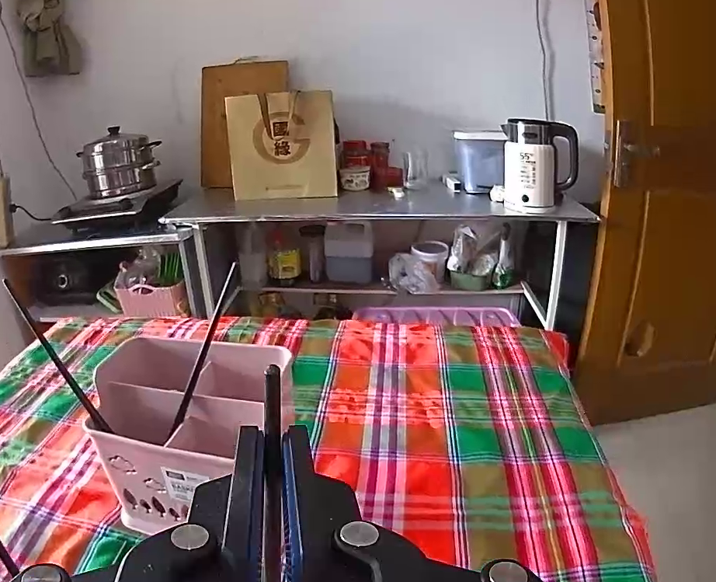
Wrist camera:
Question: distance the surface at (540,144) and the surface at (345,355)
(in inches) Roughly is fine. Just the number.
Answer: 34

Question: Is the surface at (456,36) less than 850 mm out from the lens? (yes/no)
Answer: No

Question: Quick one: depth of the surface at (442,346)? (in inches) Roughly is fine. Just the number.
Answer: 24

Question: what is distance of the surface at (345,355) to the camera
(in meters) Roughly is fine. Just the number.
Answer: 0.60

